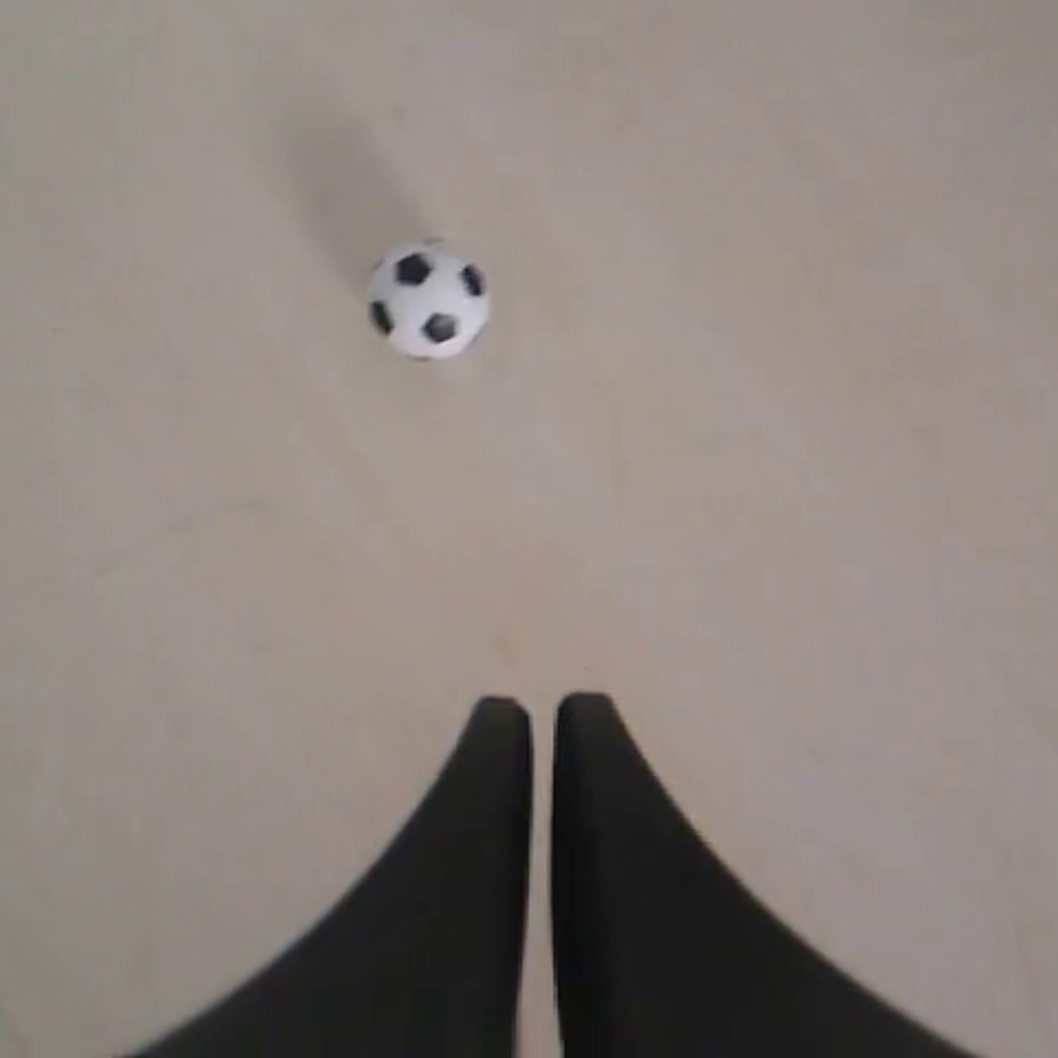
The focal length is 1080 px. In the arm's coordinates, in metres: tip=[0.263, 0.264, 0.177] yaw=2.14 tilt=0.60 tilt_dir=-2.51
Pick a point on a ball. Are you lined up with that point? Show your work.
Ball: at (428, 296)
Going straight down, the gripper lands at: (561, 760)
Error right in the image ≈ -0.037 m
Error up in the image ≈ 0.124 m
Image right, in the arm's axes = (cos(yaw), sin(yaw)) = (cos(2.14), sin(2.14)) = (-0.539, 0.842)
Image up, in the arm's axes = (-sin(yaw), cos(yaw)) = (-0.842, -0.539)
Move = error right × image right + error up × image up = -0.037 × (-0.539, 0.842) + 0.124 × (-0.842, -0.539) = (-0.084, -0.098) m
Target = tip + move = (0.263, 0.264) + (-0.084, -0.098) = (0.179, 0.166) m
Distance to move = √((-0.084)² + (-0.098)²) = 0.129 m
Lined up (within 0.02 m)? 0.129 ≥ 0.02, so no
